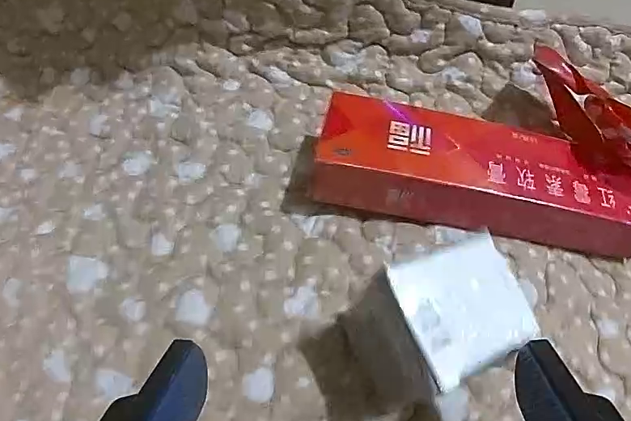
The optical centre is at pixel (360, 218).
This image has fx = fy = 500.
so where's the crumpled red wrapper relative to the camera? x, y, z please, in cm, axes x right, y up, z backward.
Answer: 10.1, 3.1, -17.8
